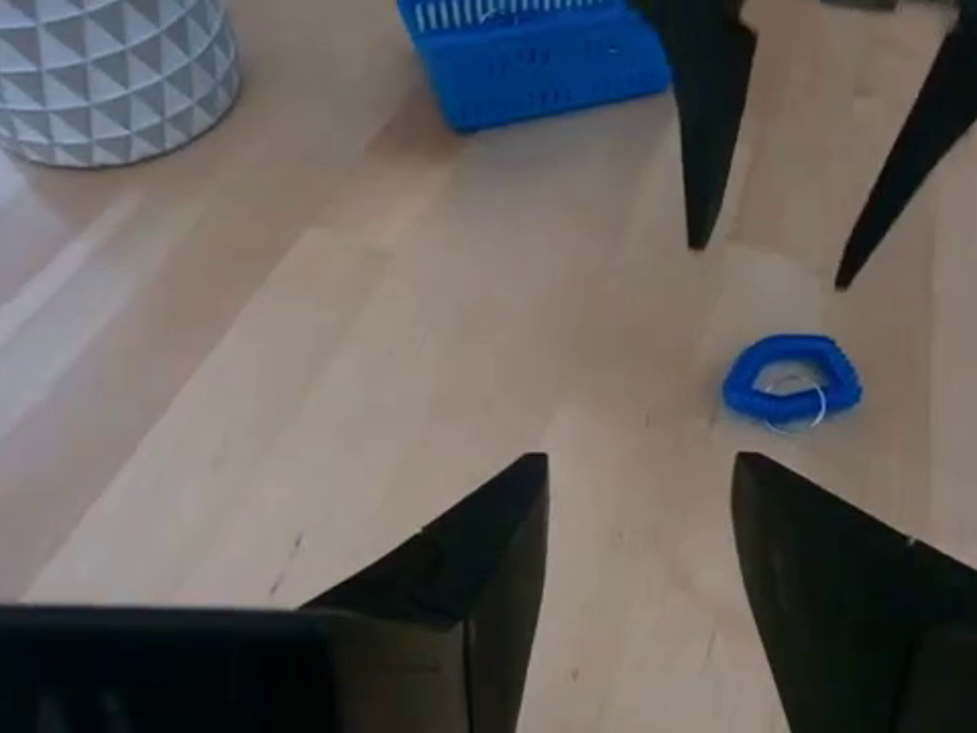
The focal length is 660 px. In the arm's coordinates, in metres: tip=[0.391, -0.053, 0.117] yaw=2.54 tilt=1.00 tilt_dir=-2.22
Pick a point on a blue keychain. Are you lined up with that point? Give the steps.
Blue keychain: at (833, 396)
Going straight down, the gripper lands at: (569, 664)
Error right in the image ≈ 0.102 m
Error up in the image ≈ 0.097 m
Image right, in the arm's axes = (cos(yaw), sin(yaw)) = (cos(2.54), sin(2.54)) = (-0.824, 0.566)
Image up, in the arm's axes = (-sin(yaw), cos(yaw)) = (-0.566, -0.824)
Move = error right × image right + error up × image up = 0.102 × (-0.824, 0.566) + 0.097 × (-0.566, -0.824) = (-0.139, -0.022) m
Target = tip + move = (0.391, -0.053) + (-0.139, -0.022) = (0.252, -0.075) m
Length of the move = √((-0.139)² + (-0.022)²) = 0.141 m
Lined up (within 0.02 m)? 0.141 ≥ 0.02, so no
